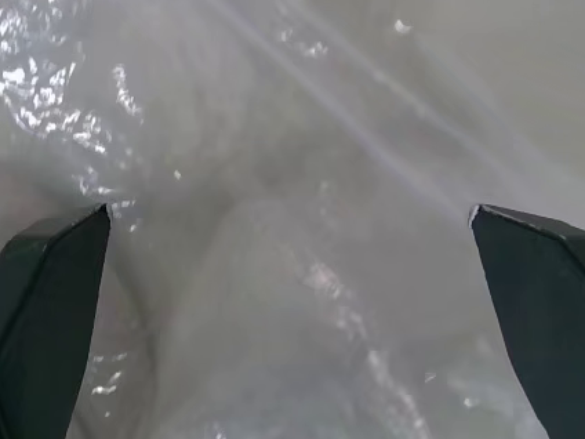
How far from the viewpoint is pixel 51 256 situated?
7.2 centimetres

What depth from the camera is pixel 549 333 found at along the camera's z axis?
8.2 cm

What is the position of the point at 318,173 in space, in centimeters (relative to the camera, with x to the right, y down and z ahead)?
(0.6, -1.1, 13.4)

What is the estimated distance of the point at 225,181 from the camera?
13.9 centimetres

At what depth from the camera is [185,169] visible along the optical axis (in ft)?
0.452

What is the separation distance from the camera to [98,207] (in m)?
0.094

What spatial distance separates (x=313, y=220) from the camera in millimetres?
133

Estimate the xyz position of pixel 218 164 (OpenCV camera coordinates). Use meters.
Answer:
(-0.019, -0.014, 0.137)

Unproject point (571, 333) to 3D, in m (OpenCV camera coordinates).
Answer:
(0.038, 0.015, 0.077)

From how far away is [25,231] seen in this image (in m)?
0.080

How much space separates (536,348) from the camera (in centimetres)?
8.5

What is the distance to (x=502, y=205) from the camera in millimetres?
116
